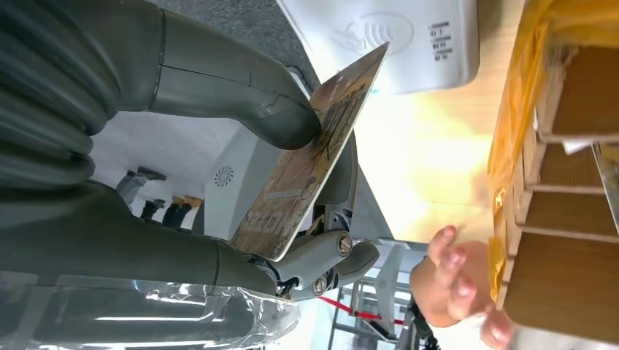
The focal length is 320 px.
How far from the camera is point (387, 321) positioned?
354.2cm

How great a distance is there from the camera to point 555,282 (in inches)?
7.62

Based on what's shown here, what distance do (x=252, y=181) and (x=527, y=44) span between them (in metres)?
1.183

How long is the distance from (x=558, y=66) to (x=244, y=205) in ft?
3.835

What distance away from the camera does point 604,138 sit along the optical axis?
0.359 ft

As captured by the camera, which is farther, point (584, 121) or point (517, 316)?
point (517, 316)

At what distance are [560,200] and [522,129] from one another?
0.041 m

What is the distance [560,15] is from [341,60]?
98 mm

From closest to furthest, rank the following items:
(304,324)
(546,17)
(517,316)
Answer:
(546,17)
(517,316)
(304,324)

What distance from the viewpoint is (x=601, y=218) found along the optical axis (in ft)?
0.454

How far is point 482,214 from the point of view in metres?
0.415

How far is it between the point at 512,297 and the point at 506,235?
0.056 metres

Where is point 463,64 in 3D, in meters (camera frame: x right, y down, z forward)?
(0.080, -0.059, 0.160)

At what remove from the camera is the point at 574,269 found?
0.633 feet

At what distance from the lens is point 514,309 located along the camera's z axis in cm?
19.5

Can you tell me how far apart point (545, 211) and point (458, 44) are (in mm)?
90

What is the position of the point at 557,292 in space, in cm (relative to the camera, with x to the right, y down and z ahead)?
(15.3, 7.0, 19.1)

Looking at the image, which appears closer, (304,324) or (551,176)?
(551,176)

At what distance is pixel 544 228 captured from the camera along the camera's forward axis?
0.477ft

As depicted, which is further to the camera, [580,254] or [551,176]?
[580,254]

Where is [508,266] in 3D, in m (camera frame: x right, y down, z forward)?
(0.111, 0.048, 0.172)

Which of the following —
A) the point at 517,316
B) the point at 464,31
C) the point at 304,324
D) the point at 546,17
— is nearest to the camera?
the point at 546,17

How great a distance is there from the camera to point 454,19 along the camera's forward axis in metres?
0.139
